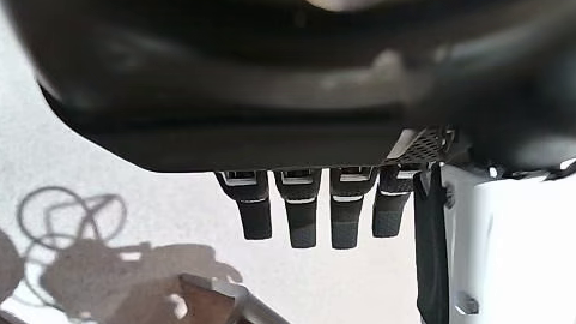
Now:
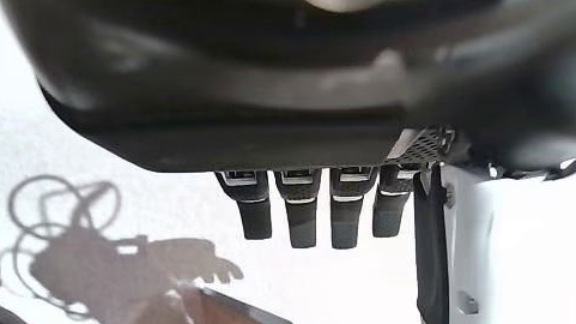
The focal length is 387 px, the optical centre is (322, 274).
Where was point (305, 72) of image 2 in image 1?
on the gripper
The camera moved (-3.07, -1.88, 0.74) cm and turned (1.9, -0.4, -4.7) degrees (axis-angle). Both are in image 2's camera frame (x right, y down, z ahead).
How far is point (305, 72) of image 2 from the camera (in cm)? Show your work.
In image 1: it moves with the camera, so can't triangulate
Depth ≈ 5.2 cm
